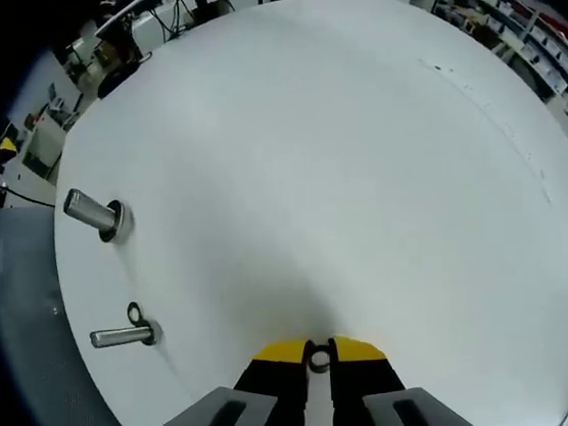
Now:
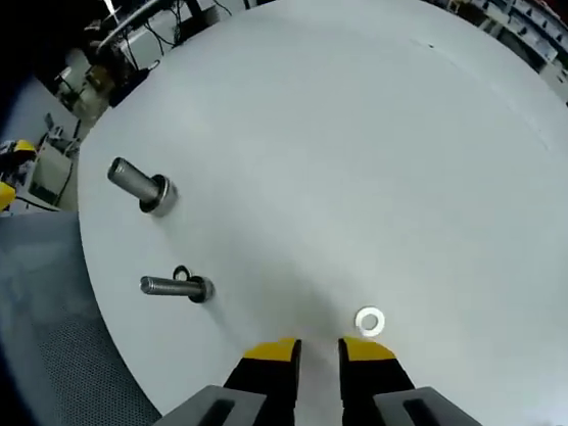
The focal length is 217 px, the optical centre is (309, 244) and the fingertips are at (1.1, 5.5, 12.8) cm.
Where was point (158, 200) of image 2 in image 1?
[115, 230]
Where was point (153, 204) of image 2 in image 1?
[111, 234]
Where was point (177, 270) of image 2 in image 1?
[130, 306]
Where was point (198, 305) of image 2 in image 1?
[149, 348]
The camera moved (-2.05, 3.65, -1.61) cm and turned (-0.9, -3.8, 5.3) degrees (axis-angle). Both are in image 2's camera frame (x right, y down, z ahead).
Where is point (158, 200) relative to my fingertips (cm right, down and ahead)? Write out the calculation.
Same point in image 1: (115, 230)
Lens distortion: too large to triangulate
Depth: about 14.1 cm
Right of the camera: about -12.1 cm
Down from the camera: about -3.5 cm
From the fingertips = (right, down, depth) - fingertips = (-12.1, -3.5, 14.1) - (1.1, 5.5, 12.8) = (-13.2, -9.0, 1.3) cm
If I closed now, would that point be between the fingertips? no
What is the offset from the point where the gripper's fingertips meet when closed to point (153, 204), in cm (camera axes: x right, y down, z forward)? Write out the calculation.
Same point in image 1: (111, 234)
Lens distortion: too large to triangulate
Depth: about 14.0 cm
Right of the camera: about -12.6 cm
Down from the camera: about -3.2 cm
From the fingertips = (right, down, depth) - fingertips = (-12.6, -3.2, 14.0) - (1.1, 5.5, 12.8) = (-13.7, -8.7, 1.2) cm
If I closed now, would that point be between the fingertips? no
